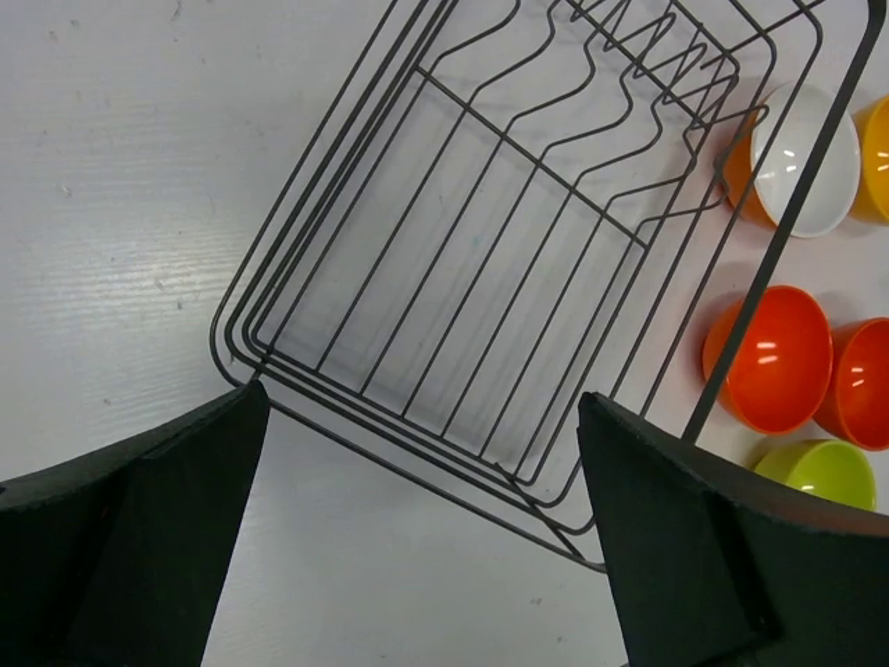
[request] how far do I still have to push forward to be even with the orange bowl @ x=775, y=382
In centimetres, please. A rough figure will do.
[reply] 17 cm
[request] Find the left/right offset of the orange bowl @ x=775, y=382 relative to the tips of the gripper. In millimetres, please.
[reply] 277 mm to the right
